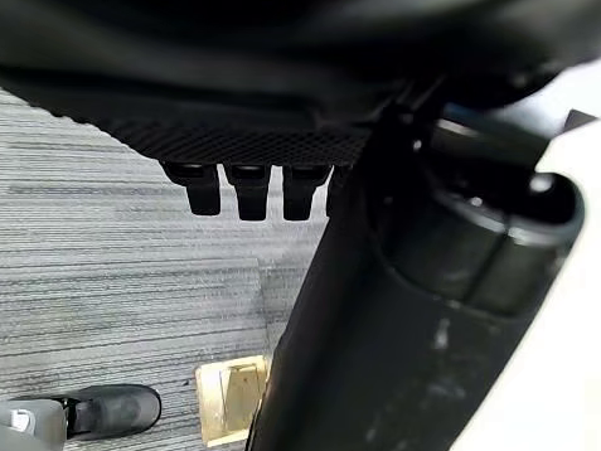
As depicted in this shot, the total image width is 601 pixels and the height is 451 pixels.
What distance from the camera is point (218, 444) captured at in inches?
20.81

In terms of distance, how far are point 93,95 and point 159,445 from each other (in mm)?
580

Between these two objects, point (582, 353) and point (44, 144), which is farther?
point (44, 144)

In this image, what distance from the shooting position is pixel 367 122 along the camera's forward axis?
0.062 metres

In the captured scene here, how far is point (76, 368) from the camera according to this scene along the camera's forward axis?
19.70 inches

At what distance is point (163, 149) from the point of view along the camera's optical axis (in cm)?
7.7

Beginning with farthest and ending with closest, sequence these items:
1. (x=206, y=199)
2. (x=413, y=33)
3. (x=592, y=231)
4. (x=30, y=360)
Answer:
(x=30, y=360) → (x=592, y=231) → (x=206, y=199) → (x=413, y=33)

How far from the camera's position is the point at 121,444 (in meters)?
0.488

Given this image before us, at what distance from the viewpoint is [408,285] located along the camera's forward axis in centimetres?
4.6

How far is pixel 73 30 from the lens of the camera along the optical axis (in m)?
0.046

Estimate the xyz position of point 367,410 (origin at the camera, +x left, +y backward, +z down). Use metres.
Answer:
(-0.009, -0.052, 0.026)

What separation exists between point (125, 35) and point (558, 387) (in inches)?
14.18

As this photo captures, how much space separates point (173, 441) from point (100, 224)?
0.340 metres

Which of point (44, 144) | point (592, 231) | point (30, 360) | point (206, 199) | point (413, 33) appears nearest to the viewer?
point (413, 33)

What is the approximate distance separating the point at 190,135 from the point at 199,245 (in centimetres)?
56.8

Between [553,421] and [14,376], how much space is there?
23.80 inches

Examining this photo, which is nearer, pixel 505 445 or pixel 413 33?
pixel 413 33

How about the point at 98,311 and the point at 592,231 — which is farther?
the point at 98,311

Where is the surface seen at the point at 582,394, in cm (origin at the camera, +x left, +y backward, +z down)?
(-22.0, -29.9, 13.3)

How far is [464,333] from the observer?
4.7 cm

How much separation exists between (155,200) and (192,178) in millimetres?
539

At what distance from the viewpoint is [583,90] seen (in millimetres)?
51

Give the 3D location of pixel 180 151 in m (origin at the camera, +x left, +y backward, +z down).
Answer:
(0.024, -0.079, -0.015)
